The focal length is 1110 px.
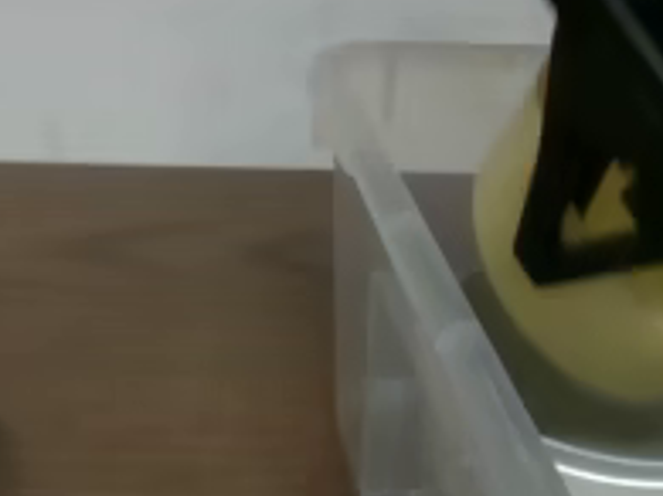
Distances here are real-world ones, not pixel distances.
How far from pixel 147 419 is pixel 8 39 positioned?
0.260 metres

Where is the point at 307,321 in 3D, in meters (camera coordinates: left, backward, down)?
(0.010, -0.482, 0.033)

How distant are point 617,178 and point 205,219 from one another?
321mm

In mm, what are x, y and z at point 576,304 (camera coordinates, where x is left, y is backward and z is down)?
(-66, -299, 16)

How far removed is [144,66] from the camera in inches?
23.27

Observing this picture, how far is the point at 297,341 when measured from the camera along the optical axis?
46.7cm

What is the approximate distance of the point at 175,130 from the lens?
2.000 ft

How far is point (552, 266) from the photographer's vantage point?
0.288 m

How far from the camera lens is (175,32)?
0.585 meters

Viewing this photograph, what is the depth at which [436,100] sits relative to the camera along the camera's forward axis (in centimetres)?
38.4

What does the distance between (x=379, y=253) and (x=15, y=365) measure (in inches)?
9.09

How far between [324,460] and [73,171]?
277mm

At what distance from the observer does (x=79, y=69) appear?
23.19 inches

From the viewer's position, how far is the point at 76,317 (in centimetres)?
47.1

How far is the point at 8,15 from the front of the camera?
22.56 inches

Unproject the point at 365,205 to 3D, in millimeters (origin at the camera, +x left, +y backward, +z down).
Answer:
(-8, -275, -10)

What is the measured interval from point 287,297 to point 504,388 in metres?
0.306
